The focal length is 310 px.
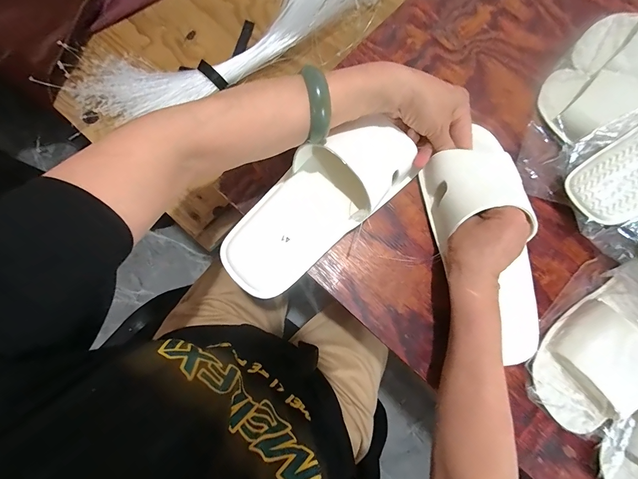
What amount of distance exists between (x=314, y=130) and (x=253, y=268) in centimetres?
15.7

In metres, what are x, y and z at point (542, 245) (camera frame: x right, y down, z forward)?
(0.265, 0.007, 0.373)

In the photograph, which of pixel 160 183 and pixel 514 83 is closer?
pixel 160 183

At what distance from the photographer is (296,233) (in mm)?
350

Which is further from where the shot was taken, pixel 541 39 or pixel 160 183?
pixel 541 39

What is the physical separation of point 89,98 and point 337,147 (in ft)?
1.183

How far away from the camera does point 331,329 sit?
1.739 ft

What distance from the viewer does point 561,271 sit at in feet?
1.212

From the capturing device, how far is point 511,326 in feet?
1.139

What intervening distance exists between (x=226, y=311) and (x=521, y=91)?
20.80 inches

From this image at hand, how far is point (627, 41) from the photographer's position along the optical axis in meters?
0.396

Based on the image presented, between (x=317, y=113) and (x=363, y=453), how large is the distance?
1.610ft

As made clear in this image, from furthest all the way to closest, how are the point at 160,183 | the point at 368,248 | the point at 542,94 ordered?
the point at 542,94 → the point at 368,248 → the point at 160,183

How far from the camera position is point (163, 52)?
46.8cm

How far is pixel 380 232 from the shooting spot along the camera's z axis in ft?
1.217

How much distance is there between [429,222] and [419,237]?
0.022 m

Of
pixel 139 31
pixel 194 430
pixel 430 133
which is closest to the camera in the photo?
pixel 194 430

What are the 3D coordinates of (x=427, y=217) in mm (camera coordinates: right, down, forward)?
(129, -26, 375)

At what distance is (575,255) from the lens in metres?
0.373

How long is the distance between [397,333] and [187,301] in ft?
1.148

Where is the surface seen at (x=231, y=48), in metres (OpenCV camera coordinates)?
(-0.132, -0.288, 0.473)

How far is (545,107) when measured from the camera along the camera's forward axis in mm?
405

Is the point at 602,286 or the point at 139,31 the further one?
the point at 139,31
